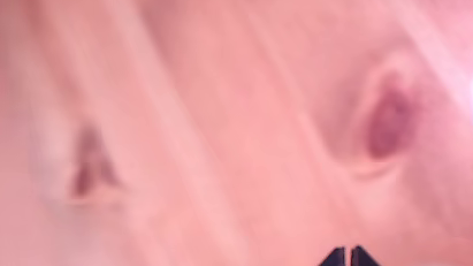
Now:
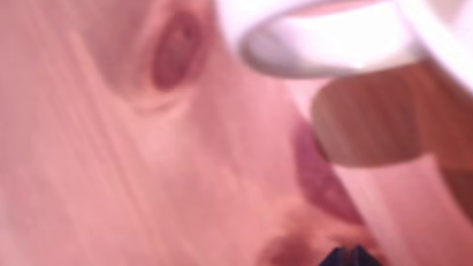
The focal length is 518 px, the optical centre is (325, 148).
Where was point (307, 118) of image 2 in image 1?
out of view
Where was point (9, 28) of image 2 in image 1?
[250, 112]
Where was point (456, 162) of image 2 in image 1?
out of view
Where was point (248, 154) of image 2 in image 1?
[457, 214]
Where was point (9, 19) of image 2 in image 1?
[250, 105]
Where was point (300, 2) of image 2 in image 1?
out of view
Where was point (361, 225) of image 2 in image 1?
out of view
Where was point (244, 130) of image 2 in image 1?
[453, 192]
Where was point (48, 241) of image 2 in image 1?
out of view
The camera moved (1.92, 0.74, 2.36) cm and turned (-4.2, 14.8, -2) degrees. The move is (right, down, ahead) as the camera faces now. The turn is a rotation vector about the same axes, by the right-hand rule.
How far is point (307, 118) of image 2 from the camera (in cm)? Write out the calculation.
In image 1: out of view, so can't triangulate
Estimated depth ≈ 14.0 cm
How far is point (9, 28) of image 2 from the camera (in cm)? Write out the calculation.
In image 1: (250, 112)
Lens distortion: small
Corrected for the turn = (250, 112) rotated by (4.2, -14.8, 2) degrees = (106, 64)
Disparity in x = 106 - 9 = 97 px
Pixels from centre = 106 - 325 = -219 px
Depth = (focal length × move right - pixels from centre × move ahead) / disparity = (518 × 1.92 - (-219) × 2.36) / 97 = (994.56 - (-516.84)) / 97 = 1511.4 / 97 = 15.6 cm
